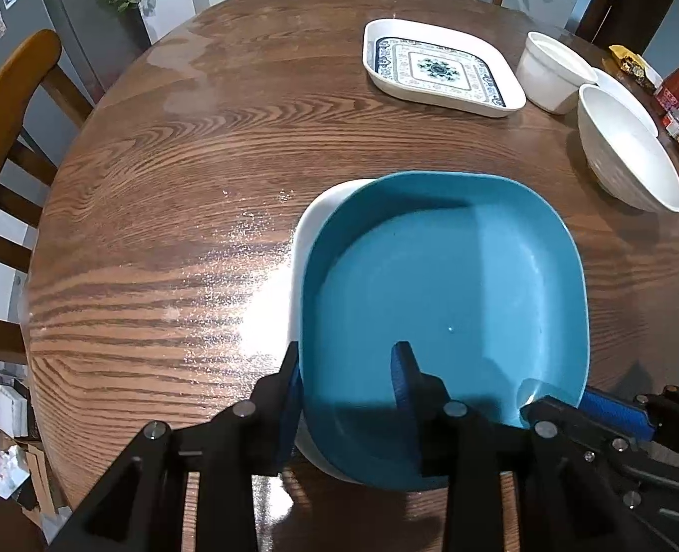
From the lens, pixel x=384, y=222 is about 14 cm away.
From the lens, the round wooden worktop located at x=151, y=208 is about 18 cm away.
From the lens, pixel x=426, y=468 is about 6 cm away.
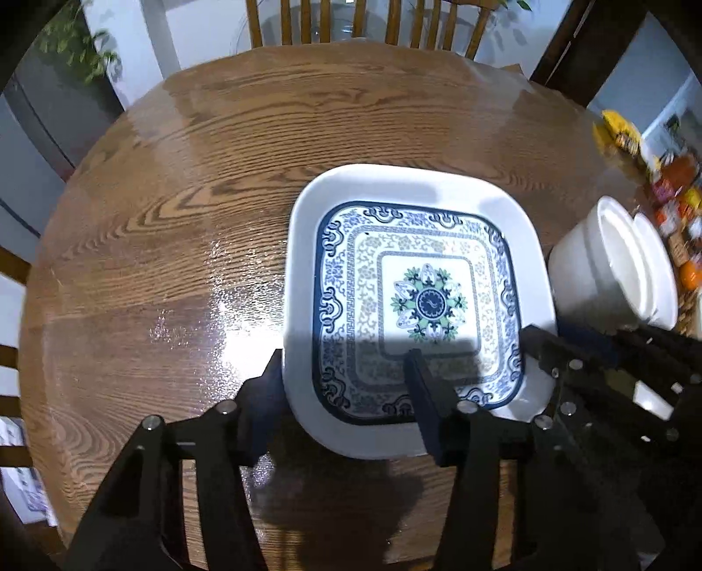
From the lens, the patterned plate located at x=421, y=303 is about 13 cm away.
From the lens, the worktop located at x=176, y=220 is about 14 cm away.
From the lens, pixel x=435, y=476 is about 11 cm away.
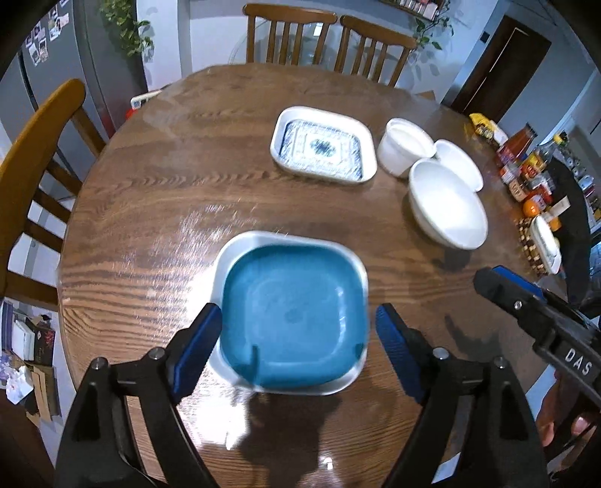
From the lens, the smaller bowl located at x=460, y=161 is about 35 cm away.
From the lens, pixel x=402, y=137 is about 32 cm away.
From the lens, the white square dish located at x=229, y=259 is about 20 cm away.
